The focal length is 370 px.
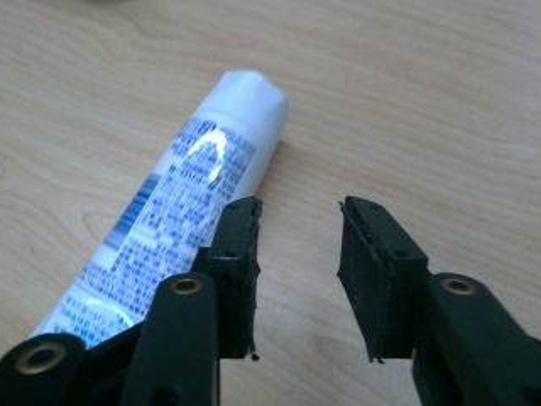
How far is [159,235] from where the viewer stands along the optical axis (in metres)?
0.131

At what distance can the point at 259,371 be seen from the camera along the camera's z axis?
13.6 cm

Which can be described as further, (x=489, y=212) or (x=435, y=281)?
(x=489, y=212)

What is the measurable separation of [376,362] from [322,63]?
161mm

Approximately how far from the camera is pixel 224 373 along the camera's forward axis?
0.136m

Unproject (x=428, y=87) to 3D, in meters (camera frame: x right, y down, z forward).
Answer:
(0.087, -0.064, 0.202)

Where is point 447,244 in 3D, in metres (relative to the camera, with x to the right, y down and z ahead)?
(0.076, 0.018, 0.157)

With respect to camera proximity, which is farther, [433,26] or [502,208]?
[433,26]

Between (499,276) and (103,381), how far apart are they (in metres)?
0.151

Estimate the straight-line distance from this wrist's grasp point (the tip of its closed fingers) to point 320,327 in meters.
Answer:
0.053

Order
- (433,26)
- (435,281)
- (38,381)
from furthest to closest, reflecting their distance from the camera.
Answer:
(433,26), (435,281), (38,381)

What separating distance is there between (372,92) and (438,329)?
163 millimetres

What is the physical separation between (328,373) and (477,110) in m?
0.152

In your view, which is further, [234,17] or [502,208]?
[234,17]

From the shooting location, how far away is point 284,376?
13.5 cm

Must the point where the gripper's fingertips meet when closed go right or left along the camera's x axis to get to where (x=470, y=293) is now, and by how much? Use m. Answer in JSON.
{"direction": "right", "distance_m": 0.028}

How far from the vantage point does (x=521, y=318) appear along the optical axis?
141mm

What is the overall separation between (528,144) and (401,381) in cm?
13.2

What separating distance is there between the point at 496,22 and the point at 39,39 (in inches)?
11.36

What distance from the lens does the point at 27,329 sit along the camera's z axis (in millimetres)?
146

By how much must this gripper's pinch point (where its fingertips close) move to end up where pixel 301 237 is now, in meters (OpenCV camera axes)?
(0.005, 0.009, 0.049)

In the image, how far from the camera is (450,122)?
0.189 meters

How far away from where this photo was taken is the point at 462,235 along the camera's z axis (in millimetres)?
159

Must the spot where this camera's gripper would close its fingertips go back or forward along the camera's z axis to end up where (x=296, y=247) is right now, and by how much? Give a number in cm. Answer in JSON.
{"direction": "forward", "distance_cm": 4.6}

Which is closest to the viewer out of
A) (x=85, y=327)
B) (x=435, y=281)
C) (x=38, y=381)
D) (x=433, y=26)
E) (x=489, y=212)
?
(x=38, y=381)

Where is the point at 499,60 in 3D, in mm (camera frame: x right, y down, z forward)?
(132, -82, 210)

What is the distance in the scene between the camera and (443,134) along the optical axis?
0.609ft
